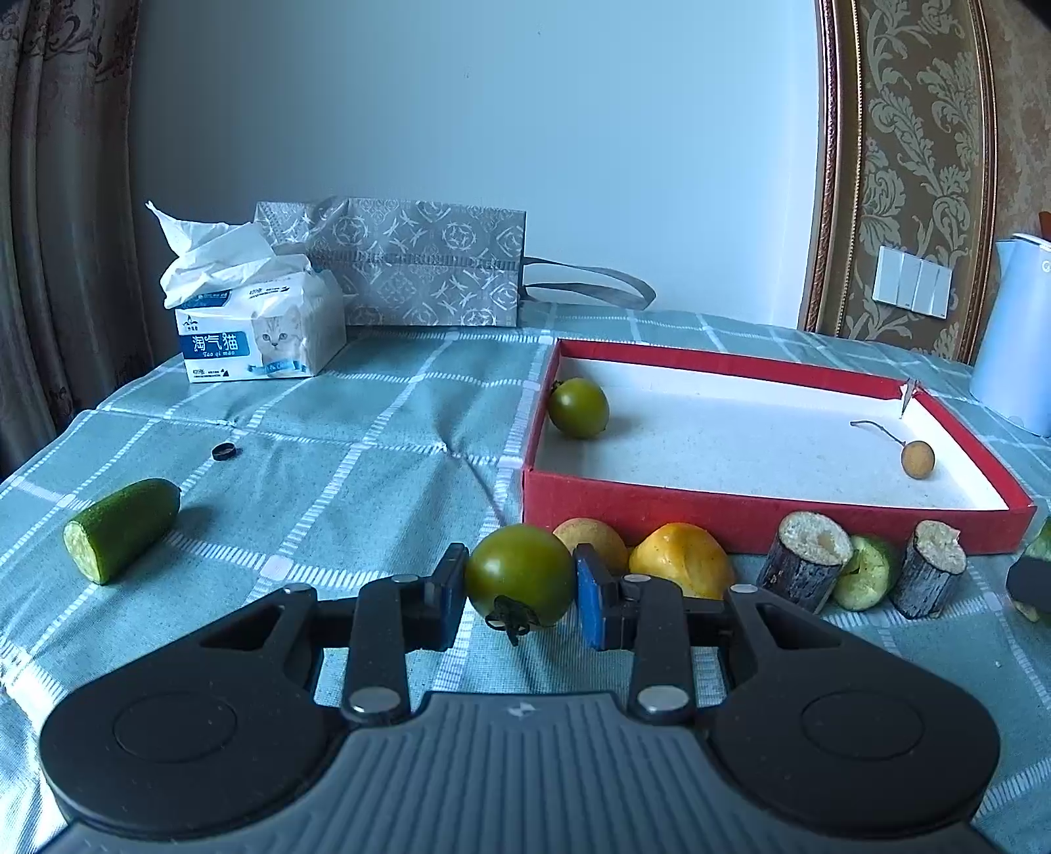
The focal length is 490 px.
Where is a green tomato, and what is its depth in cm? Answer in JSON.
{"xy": [519, 574], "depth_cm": 12.8}
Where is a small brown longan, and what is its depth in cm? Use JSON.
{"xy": [917, 457], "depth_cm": 24.7}
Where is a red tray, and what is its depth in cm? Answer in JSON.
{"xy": [722, 508], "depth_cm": 18.7}
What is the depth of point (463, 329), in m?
0.468
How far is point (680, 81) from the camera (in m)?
0.560
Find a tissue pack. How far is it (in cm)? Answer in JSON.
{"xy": [259, 328], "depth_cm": 33.8}
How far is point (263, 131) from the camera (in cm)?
64.6
